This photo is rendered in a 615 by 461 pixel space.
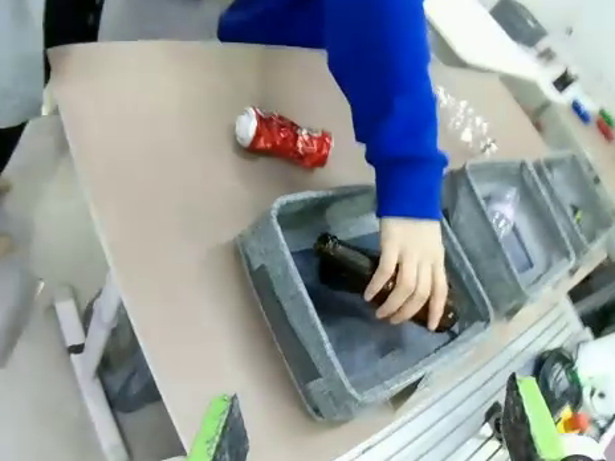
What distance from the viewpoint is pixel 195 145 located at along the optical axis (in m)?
0.582

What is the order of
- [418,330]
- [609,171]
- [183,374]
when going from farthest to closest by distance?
[609,171], [418,330], [183,374]

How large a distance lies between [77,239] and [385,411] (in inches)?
45.90

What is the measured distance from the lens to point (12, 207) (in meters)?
1.282

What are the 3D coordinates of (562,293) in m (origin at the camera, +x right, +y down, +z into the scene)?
(0.523, 0.119, 0.883)

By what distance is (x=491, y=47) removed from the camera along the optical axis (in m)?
1.488

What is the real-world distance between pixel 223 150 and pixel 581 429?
83.6 cm

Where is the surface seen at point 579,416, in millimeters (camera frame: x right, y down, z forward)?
(551, 359, 804)

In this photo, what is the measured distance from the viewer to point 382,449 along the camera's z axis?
0.656m

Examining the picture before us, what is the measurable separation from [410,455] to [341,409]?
0.314 metres

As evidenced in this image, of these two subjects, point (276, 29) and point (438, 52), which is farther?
point (438, 52)

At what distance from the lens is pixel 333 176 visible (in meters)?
0.681

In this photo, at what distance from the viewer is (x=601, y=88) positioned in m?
2.869

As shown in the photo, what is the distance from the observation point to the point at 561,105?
2015mm

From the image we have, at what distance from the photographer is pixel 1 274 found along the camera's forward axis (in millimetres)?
1166

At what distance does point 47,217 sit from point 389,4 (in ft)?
4.096

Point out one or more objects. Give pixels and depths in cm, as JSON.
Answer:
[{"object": "red can", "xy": [284, 137], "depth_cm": 61.4}]

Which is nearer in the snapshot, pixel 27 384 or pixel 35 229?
pixel 27 384
